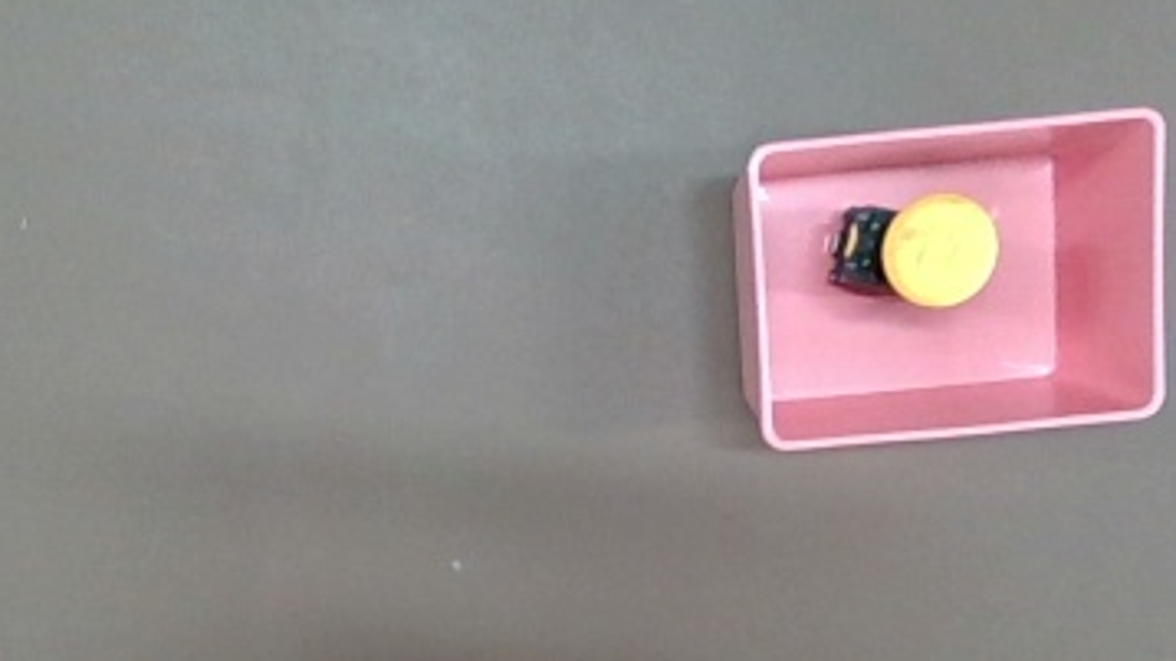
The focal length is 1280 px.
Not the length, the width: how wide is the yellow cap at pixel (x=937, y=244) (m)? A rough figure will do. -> roughly 0.04 metres
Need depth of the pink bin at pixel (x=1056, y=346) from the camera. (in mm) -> Depth: 518 millimetres.
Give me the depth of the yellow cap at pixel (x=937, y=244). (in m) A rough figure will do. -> The yellow cap at pixel (x=937, y=244) sits about 0.44 metres away.
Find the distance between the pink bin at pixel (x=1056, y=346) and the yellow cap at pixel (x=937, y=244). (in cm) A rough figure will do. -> Looks like 12 centimetres.
